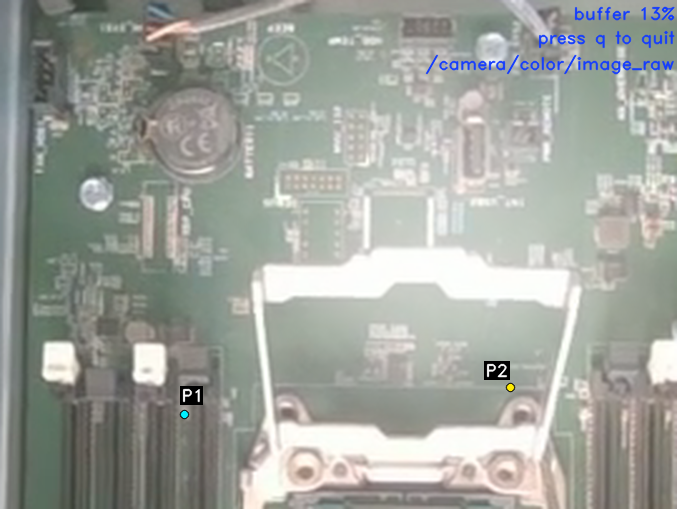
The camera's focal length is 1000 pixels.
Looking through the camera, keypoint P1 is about 0.233 m away.
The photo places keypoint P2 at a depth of 0.234 m.
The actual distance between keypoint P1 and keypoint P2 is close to 0.077 m.
